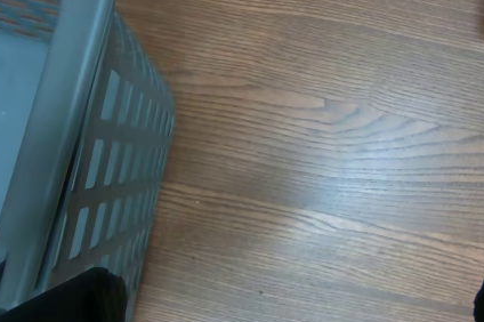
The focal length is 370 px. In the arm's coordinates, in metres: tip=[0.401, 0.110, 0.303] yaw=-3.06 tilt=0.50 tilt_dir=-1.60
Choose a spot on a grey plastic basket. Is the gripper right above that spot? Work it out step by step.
Grey plastic basket: pixel (51, 117)
Spot straight below the gripper: (277, 203)
Offset right in the picture ≈ -0.075 m
Offset up in the picture ≈ 0.047 m
Picture right, in the arm's axes = (cos(yaw), sin(yaw)) = (cos(-3.06), sin(-3.06)) = (-0.997, -0.082)
Picture up, in the arm's axes = (-sin(yaw), cos(yaw)) = (0.082, -0.997)
Move = offset right · picture right + offset up · picture up = -0.075 · (-0.997, -0.082) + 0.047 · (0.082, -0.997) = (0.079, -0.041) m
Goal = tip + move = (0.401, 0.110) + (0.079, -0.041) = (0.480, 0.069) m
Distance to move = √(0.079² + (-0.041)²) = 0.089 m
Lined up (within 0.02 m)? 0.089 ≥ 0.02, so no
